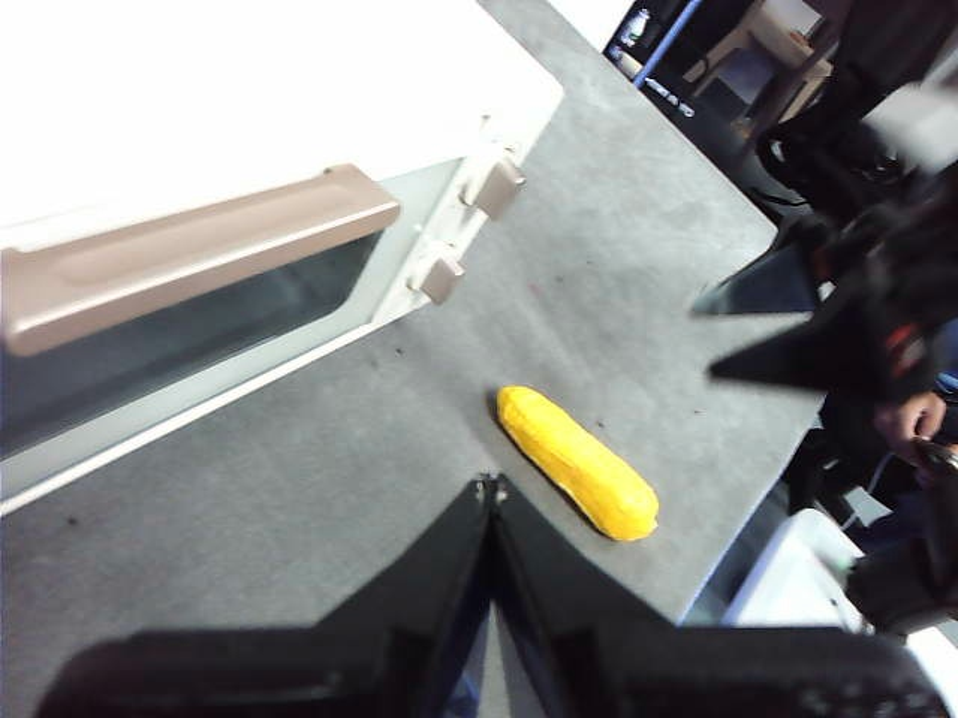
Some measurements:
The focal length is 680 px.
Measured only along the gripper's pointing direction, how far away from the fingertips is the corn @ <577, 462>? 0.284m.
Gripper needs to face the oven handle @ <181, 255>. What's the shift across and up/down? 0.088m left and 0.031m up.
Quick one: depth of the oven handle @ <181, 255>? Depth: 0.192m.
Sideways adjustment for the corn @ <577, 462>? 0.055m right or so.
